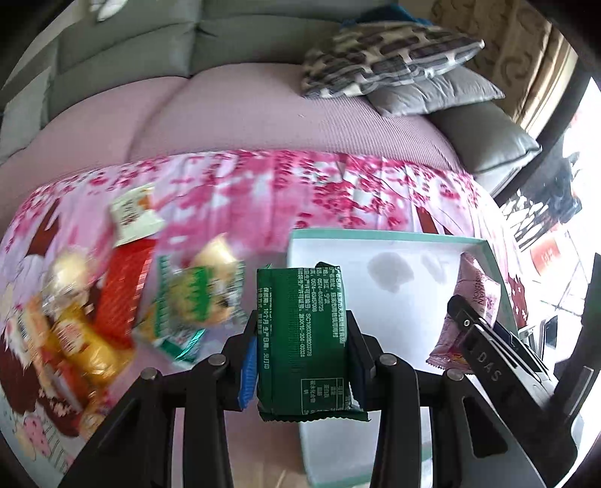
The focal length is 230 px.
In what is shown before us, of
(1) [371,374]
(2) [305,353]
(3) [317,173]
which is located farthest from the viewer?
(3) [317,173]

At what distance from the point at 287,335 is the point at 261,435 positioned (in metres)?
0.130

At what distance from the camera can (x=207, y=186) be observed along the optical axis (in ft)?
0.861

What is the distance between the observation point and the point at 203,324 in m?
0.151

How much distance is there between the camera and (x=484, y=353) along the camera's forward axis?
0.097m

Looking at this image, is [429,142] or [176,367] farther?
[429,142]

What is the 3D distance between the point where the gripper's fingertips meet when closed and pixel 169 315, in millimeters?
100

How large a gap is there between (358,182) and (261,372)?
0.931 ft

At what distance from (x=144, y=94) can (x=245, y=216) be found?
62.3 cm

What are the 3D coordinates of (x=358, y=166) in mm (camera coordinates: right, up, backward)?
(89, 139, -323)

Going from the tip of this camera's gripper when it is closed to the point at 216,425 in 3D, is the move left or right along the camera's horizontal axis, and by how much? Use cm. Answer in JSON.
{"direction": "left", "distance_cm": 2.2}

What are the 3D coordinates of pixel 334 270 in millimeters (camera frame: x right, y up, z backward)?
(16, -6, -106)

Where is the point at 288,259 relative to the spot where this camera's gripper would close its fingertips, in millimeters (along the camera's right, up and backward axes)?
(-9, 34, -66)

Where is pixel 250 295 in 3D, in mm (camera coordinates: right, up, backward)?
(-45, -34, -207)

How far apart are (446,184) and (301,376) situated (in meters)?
0.411

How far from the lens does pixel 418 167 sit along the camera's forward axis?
355 millimetres

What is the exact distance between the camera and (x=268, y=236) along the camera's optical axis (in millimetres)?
240

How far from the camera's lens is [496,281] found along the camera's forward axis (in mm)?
239

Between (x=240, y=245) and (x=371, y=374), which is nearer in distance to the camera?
(x=371, y=374)

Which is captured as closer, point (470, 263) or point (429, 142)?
point (470, 263)

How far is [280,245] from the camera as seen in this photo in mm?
239

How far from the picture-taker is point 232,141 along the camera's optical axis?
1.054ft

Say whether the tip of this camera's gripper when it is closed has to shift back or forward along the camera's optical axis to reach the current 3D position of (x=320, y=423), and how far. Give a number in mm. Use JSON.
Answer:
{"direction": "forward", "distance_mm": 27}

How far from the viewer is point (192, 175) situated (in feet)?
0.885

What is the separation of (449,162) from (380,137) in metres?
0.198

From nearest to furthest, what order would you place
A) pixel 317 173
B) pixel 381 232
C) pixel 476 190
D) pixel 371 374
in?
1. pixel 371 374
2. pixel 381 232
3. pixel 317 173
4. pixel 476 190

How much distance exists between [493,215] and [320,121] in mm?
391
